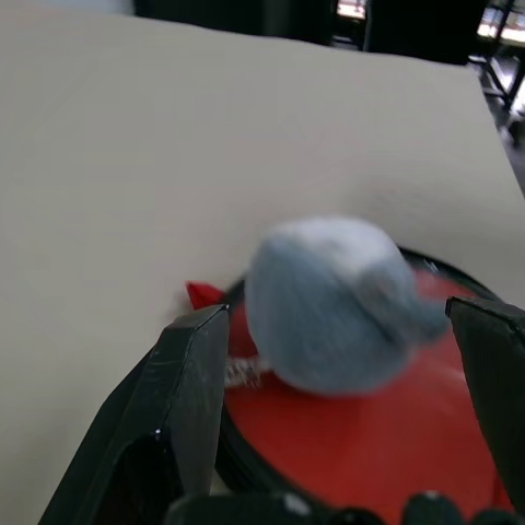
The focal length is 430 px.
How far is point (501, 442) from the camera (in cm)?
7.8
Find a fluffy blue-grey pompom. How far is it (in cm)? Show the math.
Pixel: (340, 319)
Edges: (272, 230), (390, 379)
Size in pixels = sqrt((390 - 272)^2 + (379 - 230)^2) = 190 px
Real size ≈ 6.8 cm
Depth = focal length * real size / size in pixels = 430 * 6.8 / 190 = 15.4 cm
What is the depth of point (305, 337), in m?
0.144
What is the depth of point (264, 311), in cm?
15.4
